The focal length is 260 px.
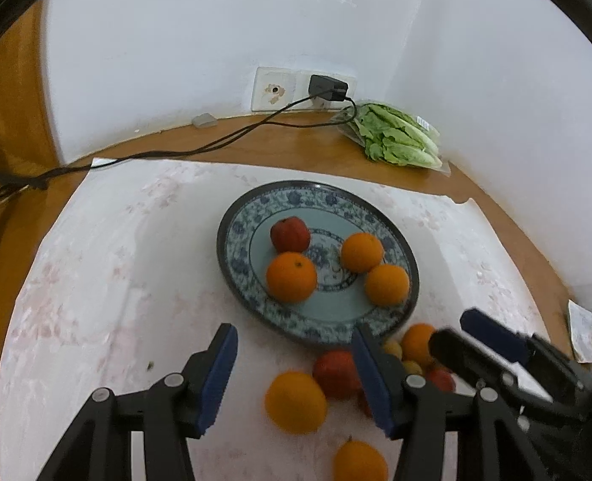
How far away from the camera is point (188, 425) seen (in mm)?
57

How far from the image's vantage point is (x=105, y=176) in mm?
244

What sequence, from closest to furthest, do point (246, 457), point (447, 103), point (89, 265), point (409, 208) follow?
point (246, 457)
point (89, 265)
point (409, 208)
point (447, 103)

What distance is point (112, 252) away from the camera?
179 mm

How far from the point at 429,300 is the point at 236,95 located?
1.360 ft

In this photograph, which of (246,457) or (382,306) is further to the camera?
(382,306)

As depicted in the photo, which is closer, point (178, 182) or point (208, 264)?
point (208, 264)

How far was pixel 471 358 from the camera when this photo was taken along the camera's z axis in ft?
0.316

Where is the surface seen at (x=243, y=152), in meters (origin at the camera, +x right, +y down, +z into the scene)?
(-0.070, -0.120, 0.335)

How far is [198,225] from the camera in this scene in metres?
0.223

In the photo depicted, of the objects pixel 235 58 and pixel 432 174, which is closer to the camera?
pixel 235 58

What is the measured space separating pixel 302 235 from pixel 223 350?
0.403ft

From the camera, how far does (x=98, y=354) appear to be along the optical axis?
0.407 feet

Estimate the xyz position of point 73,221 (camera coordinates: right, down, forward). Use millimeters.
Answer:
(-222, -26, 190)

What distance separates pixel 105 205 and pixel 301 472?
0.285m

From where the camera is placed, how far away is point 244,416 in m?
0.127

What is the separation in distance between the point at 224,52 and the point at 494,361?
46.3 centimetres

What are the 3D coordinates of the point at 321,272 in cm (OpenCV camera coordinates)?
(2.1, 2.6, 21.1)

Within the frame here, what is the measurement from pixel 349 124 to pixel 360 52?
0.240 metres

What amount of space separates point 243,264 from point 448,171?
0.378 metres

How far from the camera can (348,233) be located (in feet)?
0.822

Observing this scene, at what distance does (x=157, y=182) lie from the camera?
9.96 inches

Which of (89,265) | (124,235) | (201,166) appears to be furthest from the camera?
(201,166)
